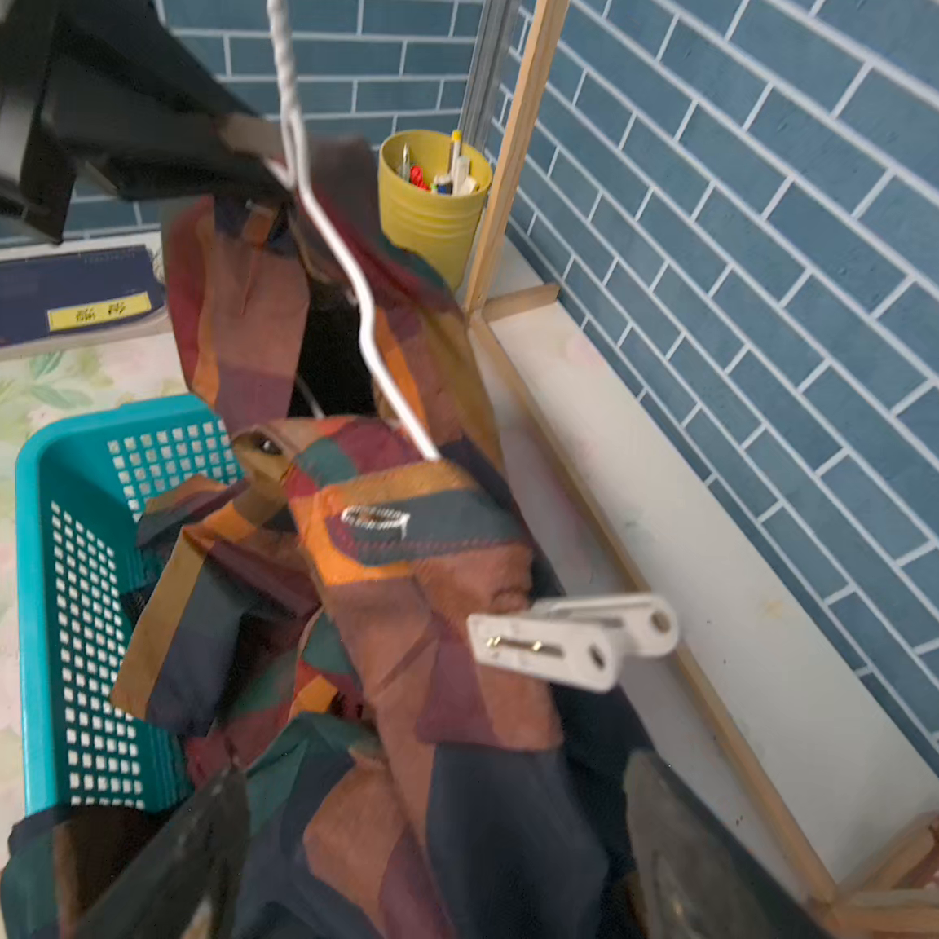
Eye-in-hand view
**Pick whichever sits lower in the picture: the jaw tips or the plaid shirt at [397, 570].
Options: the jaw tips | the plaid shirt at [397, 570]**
the jaw tips

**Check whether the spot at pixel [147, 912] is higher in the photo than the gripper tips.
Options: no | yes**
no

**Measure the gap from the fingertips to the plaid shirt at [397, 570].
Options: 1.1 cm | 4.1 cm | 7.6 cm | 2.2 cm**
7.6 cm

